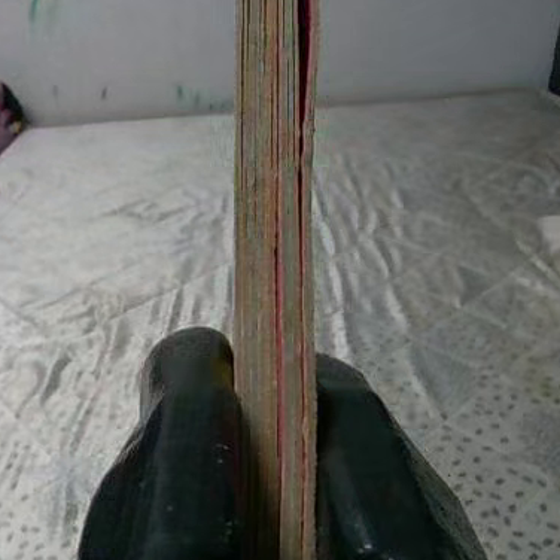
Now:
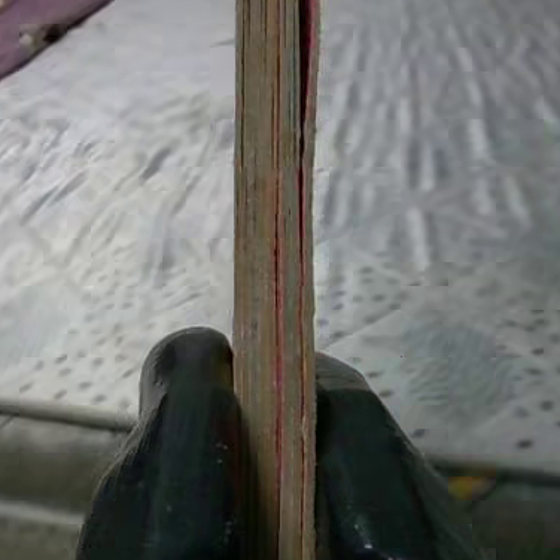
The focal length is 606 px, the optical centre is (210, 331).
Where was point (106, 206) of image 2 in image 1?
[10, 438]
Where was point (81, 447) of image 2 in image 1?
out of view
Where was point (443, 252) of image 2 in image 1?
hidden
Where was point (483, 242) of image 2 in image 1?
hidden
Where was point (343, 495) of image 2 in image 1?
on the gripper
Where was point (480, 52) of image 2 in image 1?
[341, 231]
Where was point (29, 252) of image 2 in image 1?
out of view
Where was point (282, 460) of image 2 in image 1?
on the gripper
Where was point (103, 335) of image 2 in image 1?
out of view
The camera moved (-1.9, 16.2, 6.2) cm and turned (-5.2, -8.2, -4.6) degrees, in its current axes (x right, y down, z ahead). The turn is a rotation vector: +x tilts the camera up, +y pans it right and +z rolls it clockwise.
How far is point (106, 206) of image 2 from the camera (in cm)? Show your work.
In image 1: (10, 438)
Lens distortion: small
With the camera's turn undone = (10, 438) rotated by (5.2, 8.2, 4.6) degrees = (99, 367)
Shift in y = 367 - 206 = 161 px
Pixels from centre = 367 - 331 = 36 px
Depth = (focal length · move down - pixels from centre · move ahead) / shift = (606 · 16.2 - 36 · 6.2) / 161 = (9817.2 - 223.2) / 161 = 9594 / 161 = 59.6 cm
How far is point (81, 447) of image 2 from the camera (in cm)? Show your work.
In image 1: out of view, so can't triangulate
Estimated depth ≈ 38.3 cm
